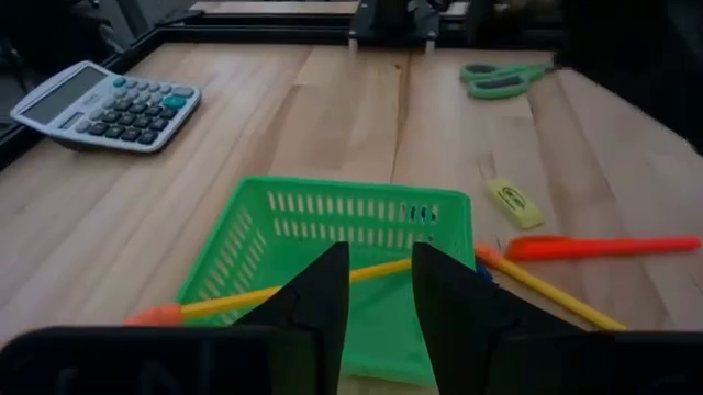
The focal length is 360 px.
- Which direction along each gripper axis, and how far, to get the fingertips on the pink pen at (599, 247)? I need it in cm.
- 16.0 centimetres right, 5.9 centimetres down, 12.3 centimetres forward
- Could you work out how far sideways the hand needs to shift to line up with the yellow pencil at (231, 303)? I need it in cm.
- 7.3 centimetres left
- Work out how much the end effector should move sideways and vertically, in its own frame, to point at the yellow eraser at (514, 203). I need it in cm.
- 11.6 centimetres right, 4.2 centimetres down
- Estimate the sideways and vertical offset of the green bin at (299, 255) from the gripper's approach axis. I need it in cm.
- 5.0 centimetres left, 7.0 centimetres down
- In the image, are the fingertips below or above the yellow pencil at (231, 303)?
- above
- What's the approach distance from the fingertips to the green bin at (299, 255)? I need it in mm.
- 134 millimetres
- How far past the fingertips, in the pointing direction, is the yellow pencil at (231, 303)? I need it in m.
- 0.055 metres
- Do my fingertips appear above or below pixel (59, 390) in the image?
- above
